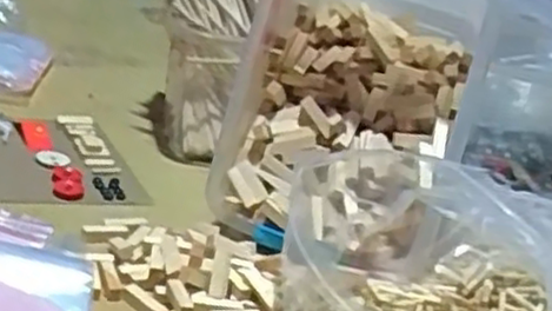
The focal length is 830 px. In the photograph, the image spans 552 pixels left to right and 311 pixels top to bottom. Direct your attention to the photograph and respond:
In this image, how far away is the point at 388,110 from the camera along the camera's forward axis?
2.401 feet

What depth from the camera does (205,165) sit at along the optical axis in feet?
2.863

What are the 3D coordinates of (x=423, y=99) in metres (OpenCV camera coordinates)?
(0.124, -0.047, 0.717)

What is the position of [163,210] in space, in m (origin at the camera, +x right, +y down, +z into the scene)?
(-0.102, 0.050, 0.748)

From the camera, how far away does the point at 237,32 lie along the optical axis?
88.2 cm

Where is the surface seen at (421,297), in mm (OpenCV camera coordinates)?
(114, 112, 670)

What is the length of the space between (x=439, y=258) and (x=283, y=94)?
0.190 metres

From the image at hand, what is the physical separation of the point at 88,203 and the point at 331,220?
8.81 inches

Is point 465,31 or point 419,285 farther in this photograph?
point 465,31

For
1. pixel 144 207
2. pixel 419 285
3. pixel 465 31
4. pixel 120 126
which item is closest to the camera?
pixel 419 285

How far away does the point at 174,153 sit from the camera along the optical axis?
90.8 centimetres

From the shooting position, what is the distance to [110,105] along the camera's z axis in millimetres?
989

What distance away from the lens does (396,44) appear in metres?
0.797

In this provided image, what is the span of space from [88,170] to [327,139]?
240 mm

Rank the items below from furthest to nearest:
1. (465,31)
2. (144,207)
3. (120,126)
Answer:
1. (120,126)
2. (465,31)
3. (144,207)

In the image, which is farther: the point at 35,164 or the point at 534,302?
the point at 35,164

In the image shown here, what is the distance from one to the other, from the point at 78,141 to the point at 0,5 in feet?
1.424

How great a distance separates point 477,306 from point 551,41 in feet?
1.592

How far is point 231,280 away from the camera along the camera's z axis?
0.645m

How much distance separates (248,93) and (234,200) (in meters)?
0.095

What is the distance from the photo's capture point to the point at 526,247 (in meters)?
0.695

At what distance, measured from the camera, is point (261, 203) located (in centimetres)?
71.4

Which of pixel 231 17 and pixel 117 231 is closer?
pixel 117 231
